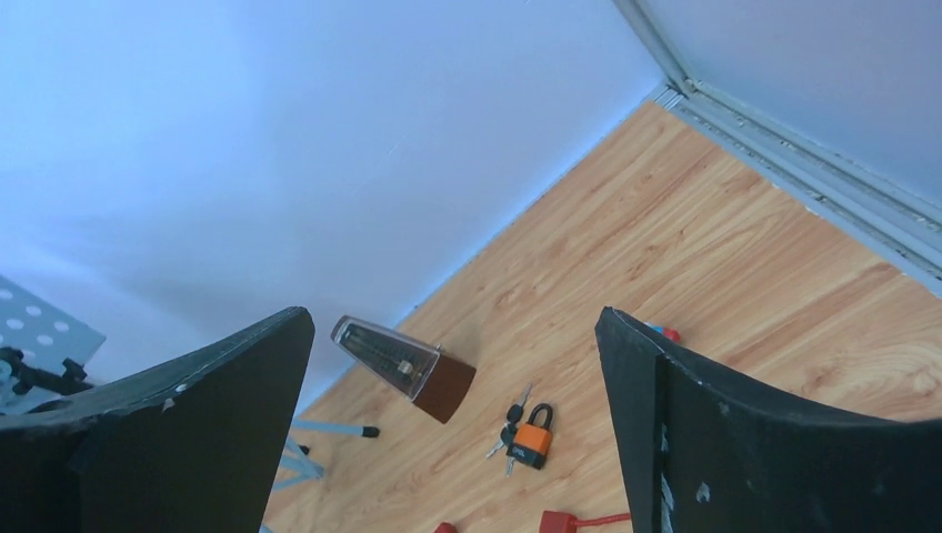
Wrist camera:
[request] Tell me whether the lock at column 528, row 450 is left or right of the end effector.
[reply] right
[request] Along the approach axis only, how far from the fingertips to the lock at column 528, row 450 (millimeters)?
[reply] 97
